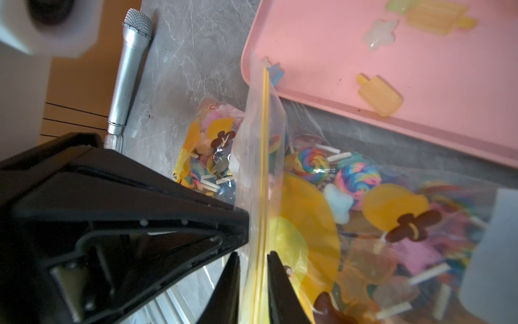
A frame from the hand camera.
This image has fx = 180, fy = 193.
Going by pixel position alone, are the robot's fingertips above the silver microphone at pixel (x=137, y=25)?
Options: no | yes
no
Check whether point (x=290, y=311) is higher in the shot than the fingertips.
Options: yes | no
no
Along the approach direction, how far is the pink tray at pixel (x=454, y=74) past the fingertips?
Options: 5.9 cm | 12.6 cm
5.9 cm
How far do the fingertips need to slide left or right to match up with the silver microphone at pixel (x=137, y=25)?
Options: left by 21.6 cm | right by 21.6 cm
left by 21.6 cm
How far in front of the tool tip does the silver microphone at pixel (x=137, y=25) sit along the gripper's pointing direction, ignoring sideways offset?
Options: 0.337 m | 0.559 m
0.337 m
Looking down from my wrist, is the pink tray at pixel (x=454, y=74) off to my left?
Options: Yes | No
No
